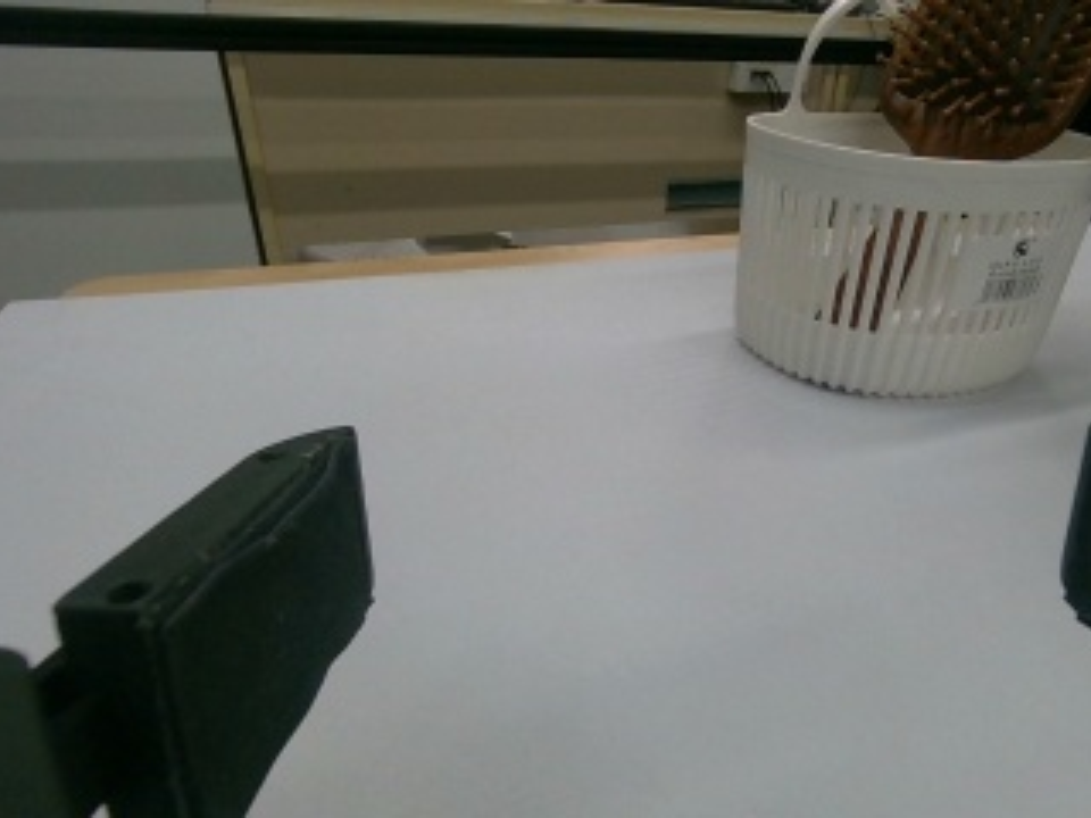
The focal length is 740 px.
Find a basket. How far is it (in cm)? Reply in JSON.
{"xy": [918, 257], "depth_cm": 28.3}
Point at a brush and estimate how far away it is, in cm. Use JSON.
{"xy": [993, 66], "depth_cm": 30.0}
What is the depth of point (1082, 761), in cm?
16.8
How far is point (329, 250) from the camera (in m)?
1.379
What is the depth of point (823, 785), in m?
0.160
